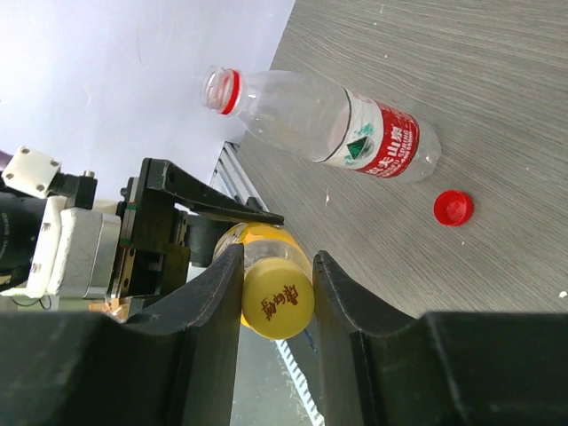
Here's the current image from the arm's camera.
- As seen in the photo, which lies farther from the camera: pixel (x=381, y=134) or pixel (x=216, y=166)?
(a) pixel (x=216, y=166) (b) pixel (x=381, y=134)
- a
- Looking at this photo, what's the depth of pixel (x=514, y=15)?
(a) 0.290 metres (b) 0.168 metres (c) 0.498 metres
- a
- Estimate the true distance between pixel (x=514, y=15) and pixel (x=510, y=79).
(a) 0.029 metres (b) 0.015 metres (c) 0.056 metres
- c
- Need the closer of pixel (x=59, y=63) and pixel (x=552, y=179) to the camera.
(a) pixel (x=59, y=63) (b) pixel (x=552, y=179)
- b
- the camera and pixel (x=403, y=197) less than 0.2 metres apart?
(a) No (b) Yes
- a
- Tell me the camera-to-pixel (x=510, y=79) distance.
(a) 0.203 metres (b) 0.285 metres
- b
